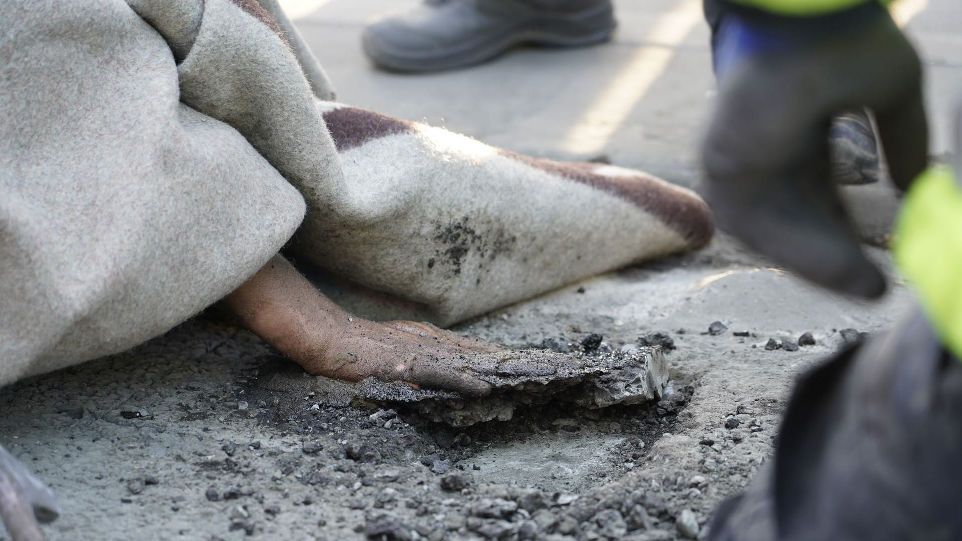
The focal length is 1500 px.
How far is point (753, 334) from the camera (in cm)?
121.2
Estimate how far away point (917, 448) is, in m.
0.761
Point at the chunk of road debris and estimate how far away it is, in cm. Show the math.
Pixel: (502, 381)
Edge pixels: (265, 390), (667, 375)
Apparent size = √((667 - 265)² + (390 - 375)²) = 402 px
Actual size ≈ 28.8 cm
Distance from the camera = focal length · actual size / apparent size = 1500 · 28.8 / 402 = 107.5 cm
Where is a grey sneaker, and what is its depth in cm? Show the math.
Pixel: (854, 149)
Edge pixels: (849, 112), (857, 183)
Apparent size = √((857 - 849)² + (183 - 112)²) = 71 px
Actual size ≈ 6.5 cm
Distance from the camera = focal length · actual size / apparent size = 1500 · 6.5 / 71 = 137.3 cm
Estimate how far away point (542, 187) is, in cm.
122.5
